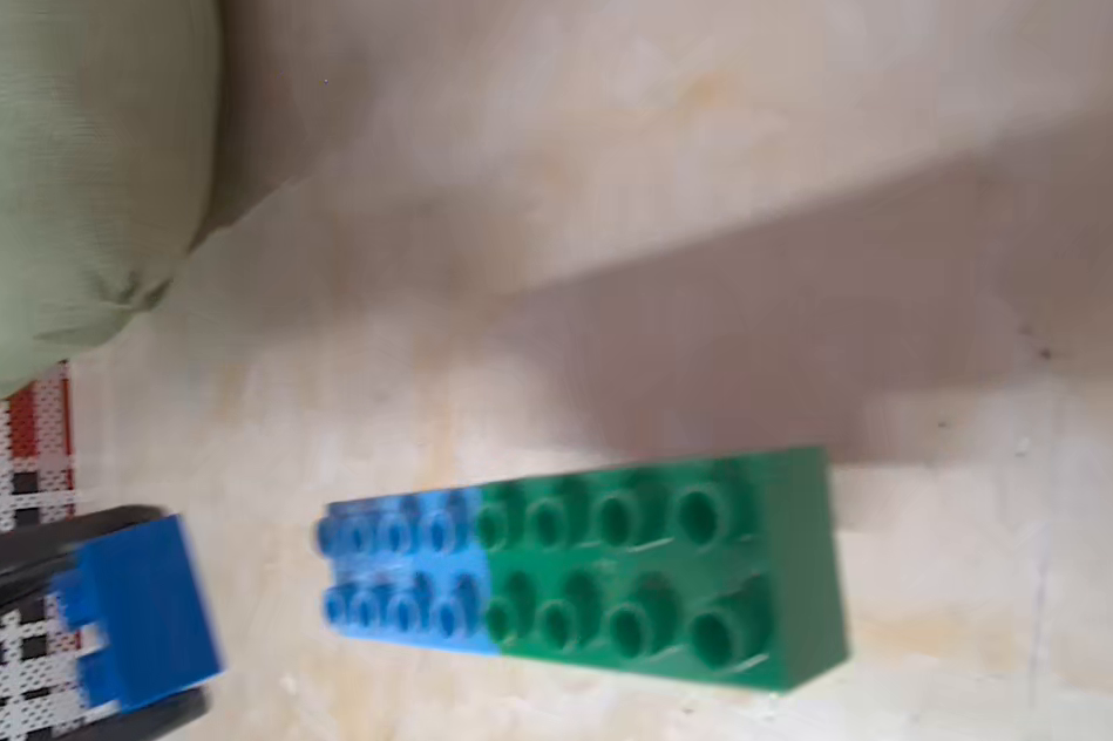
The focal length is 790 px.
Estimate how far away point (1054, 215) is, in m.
0.150
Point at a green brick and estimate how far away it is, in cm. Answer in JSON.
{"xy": [670, 571], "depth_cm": 12.2}
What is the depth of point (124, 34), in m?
0.311
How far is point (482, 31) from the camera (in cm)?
27.1
